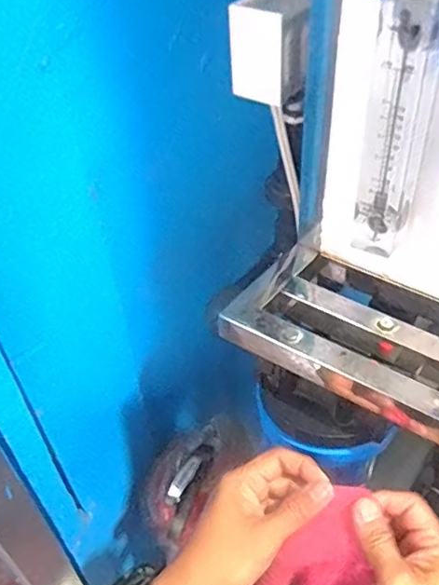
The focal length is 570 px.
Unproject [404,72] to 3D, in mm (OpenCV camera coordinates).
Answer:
(111, -129, 351)

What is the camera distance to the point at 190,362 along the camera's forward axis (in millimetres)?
684

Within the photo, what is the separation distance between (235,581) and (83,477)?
0.314m

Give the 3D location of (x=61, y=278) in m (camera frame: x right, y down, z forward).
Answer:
(-0.136, -0.010, 0.516)

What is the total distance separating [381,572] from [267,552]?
80 millimetres

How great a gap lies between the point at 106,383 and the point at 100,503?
16.8cm

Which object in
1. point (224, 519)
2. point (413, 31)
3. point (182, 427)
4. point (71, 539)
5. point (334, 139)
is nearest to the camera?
point (413, 31)

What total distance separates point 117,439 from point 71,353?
0.156m

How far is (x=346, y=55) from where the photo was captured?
16.33 inches

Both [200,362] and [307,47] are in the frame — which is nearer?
[307,47]

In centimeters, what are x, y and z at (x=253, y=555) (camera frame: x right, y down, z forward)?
(2.4, 18.6, 38.1)

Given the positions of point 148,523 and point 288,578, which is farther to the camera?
point 148,523

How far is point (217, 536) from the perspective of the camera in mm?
391

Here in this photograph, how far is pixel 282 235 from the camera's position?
0.566m

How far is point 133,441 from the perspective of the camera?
0.685 metres

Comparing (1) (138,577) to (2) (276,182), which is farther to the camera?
(2) (276,182)

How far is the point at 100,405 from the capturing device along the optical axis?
62.4 cm

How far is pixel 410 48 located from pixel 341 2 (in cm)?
7.6

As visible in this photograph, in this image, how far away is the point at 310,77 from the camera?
0.442 meters

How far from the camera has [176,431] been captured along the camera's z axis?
0.718 metres

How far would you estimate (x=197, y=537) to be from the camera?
1.295 ft

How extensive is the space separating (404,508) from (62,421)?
35.0 cm

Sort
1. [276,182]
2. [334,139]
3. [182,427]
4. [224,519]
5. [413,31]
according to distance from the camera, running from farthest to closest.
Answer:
[182,427], [276,182], [334,139], [224,519], [413,31]
